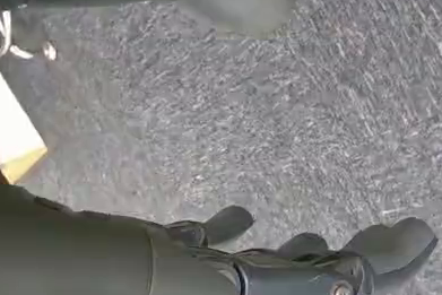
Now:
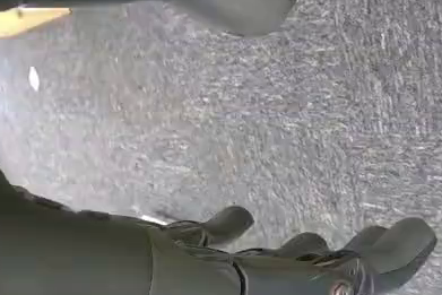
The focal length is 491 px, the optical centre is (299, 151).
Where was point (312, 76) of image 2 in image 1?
[289, 111]
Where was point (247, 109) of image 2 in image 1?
[240, 169]
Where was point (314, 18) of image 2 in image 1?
[271, 56]
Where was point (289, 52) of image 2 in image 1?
[260, 97]
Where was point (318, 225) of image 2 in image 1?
hidden
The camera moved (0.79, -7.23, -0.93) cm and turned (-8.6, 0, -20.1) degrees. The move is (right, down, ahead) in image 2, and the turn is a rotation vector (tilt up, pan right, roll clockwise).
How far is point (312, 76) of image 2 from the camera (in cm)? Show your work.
In image 1: (289, 111)
Lens distortion: small
Without the rotation = (289, 111) rotated by (8.6, 0, 20.1) degrees = (316, 36)
Disparity in y = 36 - 76 = -40 px
Pixels from centre = 36 - 151 = -115 px
Depth = (focal length × move down - pixels from centre × move ahead) / disparity = (491 × (-7.23) - (-115) × (-0.93)) / (-40) = (-3549.93 - 106.95) / (-40) = -3656.88 / (-40) = 91.4 cm
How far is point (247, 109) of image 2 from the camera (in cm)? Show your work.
In image 1: (240, 169)
Lens distortion: small
Without the rotation = (240, 169) rotated by (8.6, 0, 20.1) degrees = (250, 75)
Disparity in y = 75 - 109 = -34 px
Pixels from centre = 75 - 151 = -76 px
Depth = (focal length × move down - pixels from centre × move ahead) / disparity = (491 × (-7.23) - (-76) × (-0.93)) / (-34) = (-3549.93 - 70.68) / (-34) = -3620.61 / (-34) = 106.5 cm
